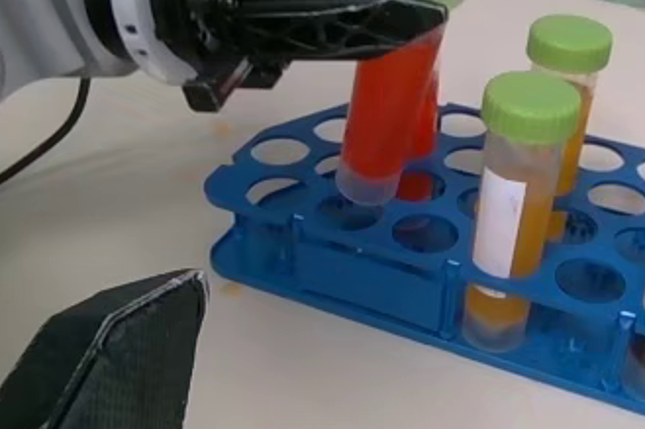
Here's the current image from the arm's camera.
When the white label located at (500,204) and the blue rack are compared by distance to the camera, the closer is the white label.
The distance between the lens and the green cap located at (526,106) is ten inches.
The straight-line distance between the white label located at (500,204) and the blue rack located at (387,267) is three inches.
